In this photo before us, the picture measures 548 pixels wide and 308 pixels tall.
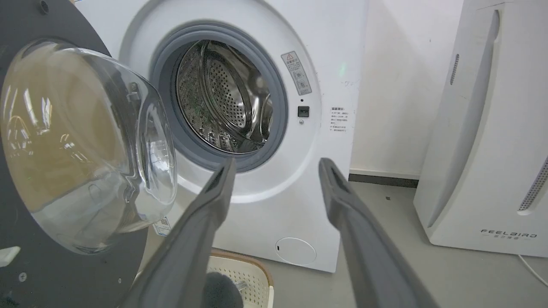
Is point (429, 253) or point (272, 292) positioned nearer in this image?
point (272, 292)

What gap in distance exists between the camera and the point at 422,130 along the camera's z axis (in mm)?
815

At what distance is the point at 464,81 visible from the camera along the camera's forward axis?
0.52 m

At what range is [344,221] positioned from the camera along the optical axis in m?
0.08

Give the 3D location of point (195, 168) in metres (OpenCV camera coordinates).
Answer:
(-0.208, 0.043, 0.561)

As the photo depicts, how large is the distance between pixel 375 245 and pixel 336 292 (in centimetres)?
62.3

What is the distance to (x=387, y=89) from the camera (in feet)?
2.59

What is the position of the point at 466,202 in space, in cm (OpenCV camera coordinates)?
(51.9, 13.5, 55.3)

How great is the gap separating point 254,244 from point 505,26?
773mm

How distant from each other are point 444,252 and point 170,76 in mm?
935

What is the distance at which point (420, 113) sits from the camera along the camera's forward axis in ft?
2.59

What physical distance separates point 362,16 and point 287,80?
155 millimetres

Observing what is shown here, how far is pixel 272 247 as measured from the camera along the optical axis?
59.7 centimetres

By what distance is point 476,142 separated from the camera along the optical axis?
19.30 inches

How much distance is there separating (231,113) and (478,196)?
0.84 m

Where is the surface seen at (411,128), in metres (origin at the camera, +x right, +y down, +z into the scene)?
(0.541, -0.096, 0.823)

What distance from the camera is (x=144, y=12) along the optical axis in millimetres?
412

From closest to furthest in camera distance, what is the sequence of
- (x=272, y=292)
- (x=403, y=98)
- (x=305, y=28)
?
(x=305, y=28) → (x=272, y=292) → (x=403, y=98)

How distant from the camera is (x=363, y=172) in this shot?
3.175 feet

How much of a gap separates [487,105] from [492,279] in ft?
1.57

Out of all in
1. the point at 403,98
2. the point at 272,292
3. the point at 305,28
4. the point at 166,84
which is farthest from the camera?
the point at 403,98

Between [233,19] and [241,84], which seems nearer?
[233,19]

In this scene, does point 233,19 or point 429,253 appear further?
point 429,253
